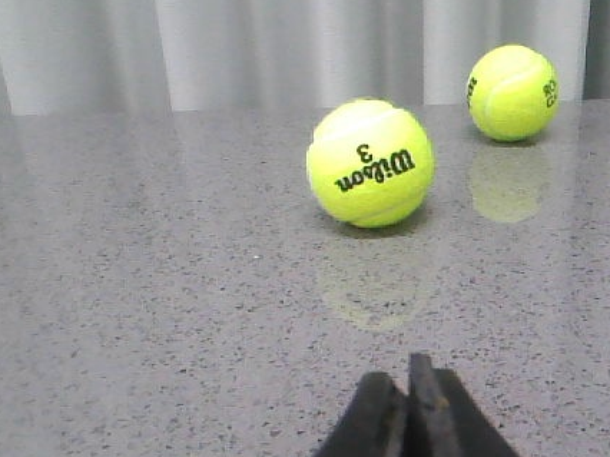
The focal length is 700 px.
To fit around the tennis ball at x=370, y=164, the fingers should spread 6 centimetres.
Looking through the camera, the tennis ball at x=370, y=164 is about 35 centimetres away.
